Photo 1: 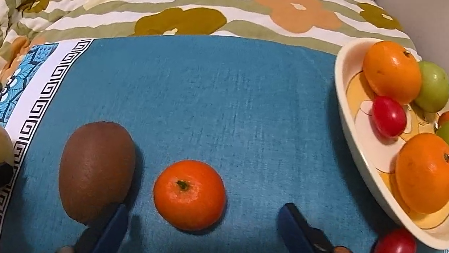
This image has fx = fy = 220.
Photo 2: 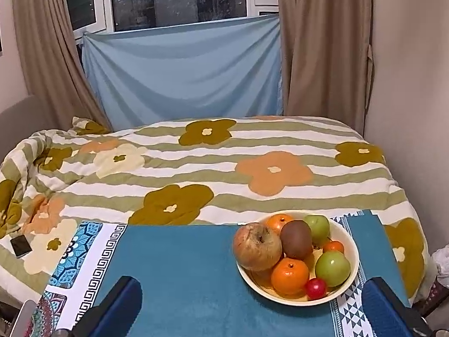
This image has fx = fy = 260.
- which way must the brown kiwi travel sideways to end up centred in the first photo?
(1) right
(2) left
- 1
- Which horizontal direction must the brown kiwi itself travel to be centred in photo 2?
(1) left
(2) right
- 1
